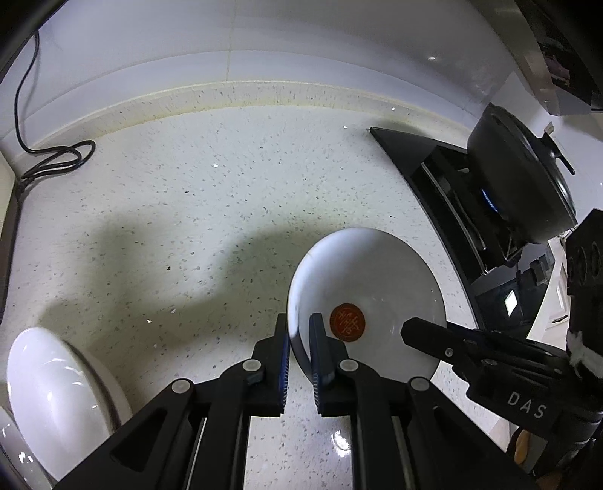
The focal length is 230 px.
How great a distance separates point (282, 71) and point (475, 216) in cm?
32.6

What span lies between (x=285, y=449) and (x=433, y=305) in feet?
0.441

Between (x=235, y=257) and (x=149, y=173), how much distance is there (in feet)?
0.424

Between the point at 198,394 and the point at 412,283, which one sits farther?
the point at 412,283

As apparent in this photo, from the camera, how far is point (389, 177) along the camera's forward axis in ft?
0.862

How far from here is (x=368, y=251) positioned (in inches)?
5.28

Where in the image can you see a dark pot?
[523,181]

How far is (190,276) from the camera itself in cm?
15.3

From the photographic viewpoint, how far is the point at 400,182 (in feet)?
0.873

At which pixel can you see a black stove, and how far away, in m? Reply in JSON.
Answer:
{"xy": [444, 195], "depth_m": 0.268}

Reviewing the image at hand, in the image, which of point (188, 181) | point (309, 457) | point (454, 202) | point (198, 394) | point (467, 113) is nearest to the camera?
point (198, 394)

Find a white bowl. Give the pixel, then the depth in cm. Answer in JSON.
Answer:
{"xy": [371, 275], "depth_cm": 14.1}

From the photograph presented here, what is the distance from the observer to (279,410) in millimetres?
61

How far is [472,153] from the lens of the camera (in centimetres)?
24.0

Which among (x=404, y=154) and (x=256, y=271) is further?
(x=404, y=154)

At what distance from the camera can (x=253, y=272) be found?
0.167 meters

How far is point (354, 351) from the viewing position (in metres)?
0.136

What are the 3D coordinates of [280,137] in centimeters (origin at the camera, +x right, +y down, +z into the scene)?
(-2.2, -14.0, 24.4)

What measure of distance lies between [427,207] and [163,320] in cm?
29.6

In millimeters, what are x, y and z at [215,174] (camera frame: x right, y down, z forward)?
(-79, -78, 198)
